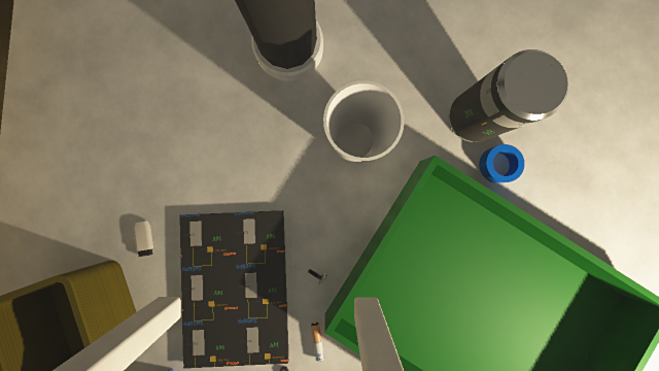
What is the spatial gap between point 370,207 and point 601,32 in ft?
1.266

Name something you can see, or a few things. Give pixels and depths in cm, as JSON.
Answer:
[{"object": "plug", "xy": [143, 238], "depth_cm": 38.0}, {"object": "can", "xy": [510, 97], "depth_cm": 27.7}, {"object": "bolt", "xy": [318, 276], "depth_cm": 38.1}, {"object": "cup", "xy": [363, 121], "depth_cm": 38.5}, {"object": "book", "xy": [234, 289], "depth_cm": 37.9}, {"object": "bin", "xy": [491, 288], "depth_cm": 38.8}]

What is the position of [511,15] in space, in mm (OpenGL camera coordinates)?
(241, 224, -405)

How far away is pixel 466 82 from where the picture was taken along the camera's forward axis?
1.316 ft

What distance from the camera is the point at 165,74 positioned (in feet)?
1.304

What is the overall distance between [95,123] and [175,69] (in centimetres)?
12.4

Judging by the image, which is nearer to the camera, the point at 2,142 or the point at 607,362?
the point at 607,362

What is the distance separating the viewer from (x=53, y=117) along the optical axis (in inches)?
15.50

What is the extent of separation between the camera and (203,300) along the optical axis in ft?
1.240

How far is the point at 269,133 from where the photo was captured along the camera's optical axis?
1.299 ft

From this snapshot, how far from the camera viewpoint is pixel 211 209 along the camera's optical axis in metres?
0.391

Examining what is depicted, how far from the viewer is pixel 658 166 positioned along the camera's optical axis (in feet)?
1.310

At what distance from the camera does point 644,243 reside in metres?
0.395

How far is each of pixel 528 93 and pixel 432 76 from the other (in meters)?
0.144

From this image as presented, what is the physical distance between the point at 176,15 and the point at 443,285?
0.491 metres

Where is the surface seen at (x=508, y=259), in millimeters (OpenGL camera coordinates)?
(228, -94, -390)
